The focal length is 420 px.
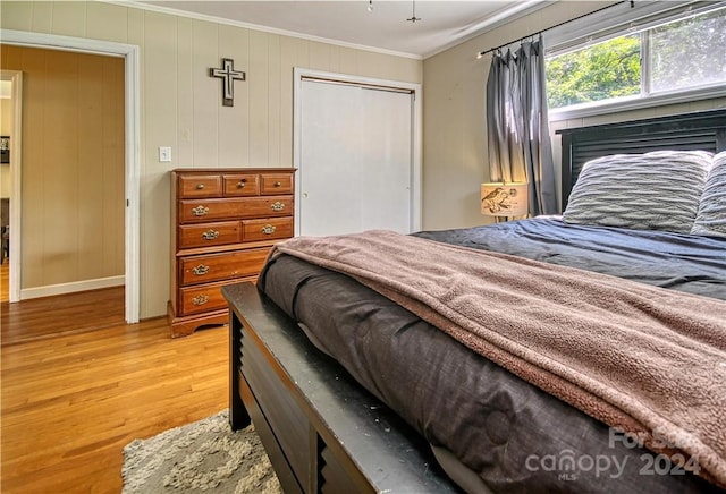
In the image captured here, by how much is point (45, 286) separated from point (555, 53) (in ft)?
15.5

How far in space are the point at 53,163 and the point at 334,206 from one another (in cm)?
262

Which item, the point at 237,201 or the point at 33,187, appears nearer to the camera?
the point at 237,201

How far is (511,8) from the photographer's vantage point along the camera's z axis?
10.3ft

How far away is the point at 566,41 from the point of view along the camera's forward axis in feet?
9.65

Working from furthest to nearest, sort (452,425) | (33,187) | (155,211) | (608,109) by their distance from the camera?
(33,187) → (155,211) → (608,109) → (452,425)

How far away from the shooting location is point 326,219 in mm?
4027

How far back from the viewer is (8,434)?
71.1 inches

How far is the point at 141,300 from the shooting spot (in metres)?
3.26

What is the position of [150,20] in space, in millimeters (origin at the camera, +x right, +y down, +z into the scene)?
(-1560, -1660, 3115)

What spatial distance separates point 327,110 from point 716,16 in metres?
2.77

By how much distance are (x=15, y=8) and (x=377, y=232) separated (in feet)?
9.60

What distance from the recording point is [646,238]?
1697mm

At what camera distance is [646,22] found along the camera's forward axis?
8.28 ft

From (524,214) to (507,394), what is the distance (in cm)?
272

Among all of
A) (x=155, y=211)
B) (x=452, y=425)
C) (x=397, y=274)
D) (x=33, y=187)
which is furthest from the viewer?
(x=33, y=187)

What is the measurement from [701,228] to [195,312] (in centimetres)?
289

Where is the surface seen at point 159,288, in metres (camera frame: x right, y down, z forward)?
(-1.59, 0.32, 3.33)

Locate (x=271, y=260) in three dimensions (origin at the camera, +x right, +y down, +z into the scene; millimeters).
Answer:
(-354, 51, 1648)

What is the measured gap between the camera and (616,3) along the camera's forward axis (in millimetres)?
2621

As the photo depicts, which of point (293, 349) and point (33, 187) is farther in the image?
point (33, 187)

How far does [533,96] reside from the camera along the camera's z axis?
9.97 feet

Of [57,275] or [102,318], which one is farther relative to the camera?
[57,275]
